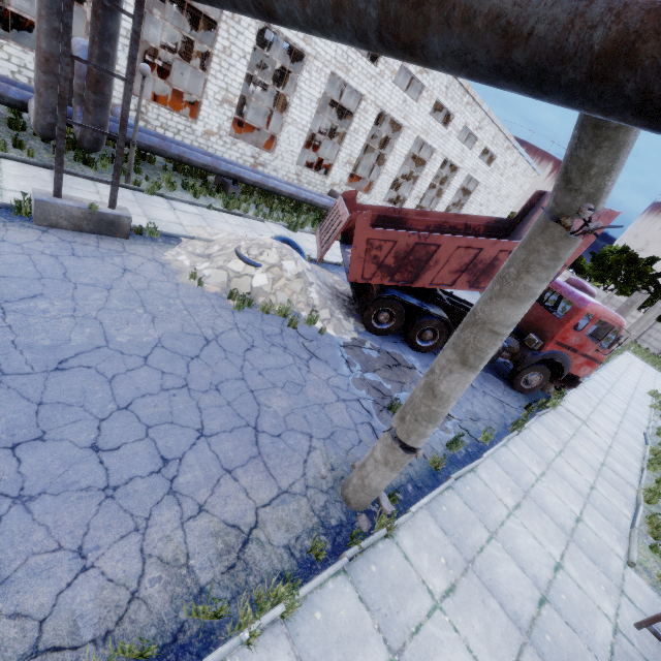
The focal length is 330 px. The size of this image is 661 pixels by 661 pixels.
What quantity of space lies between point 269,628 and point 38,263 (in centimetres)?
700

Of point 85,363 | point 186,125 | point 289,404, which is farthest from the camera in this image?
point 186,125

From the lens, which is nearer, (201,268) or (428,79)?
(201,268)

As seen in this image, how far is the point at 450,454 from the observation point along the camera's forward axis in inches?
280

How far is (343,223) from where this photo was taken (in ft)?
26.9

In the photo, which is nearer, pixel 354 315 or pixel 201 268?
pixel 201 268

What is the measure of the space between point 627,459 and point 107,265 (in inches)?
652

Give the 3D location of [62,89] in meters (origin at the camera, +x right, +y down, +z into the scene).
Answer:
(-4.98, -4.48, 6.14)

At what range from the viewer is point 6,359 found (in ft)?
14.5

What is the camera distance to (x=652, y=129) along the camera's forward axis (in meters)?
1.36

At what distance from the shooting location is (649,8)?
3.77 ft

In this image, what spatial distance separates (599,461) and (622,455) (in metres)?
2.08

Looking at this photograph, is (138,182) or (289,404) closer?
(289,404)

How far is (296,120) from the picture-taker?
1889 centimetres

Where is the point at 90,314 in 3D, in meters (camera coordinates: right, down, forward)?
(-4.16, -0.28, 5.72)

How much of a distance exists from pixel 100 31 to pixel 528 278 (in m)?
10.9

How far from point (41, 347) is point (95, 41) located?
7.90 metres

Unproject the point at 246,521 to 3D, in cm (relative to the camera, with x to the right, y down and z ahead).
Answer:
(-106, 239, 415)

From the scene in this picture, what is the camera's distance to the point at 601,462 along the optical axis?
10.2m

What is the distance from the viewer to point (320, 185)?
22609mm

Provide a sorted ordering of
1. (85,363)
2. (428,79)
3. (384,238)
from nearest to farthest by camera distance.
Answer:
(85,363)
(384,238)
(428,79)

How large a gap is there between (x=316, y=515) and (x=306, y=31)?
5.45 m

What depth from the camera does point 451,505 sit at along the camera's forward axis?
234 inches
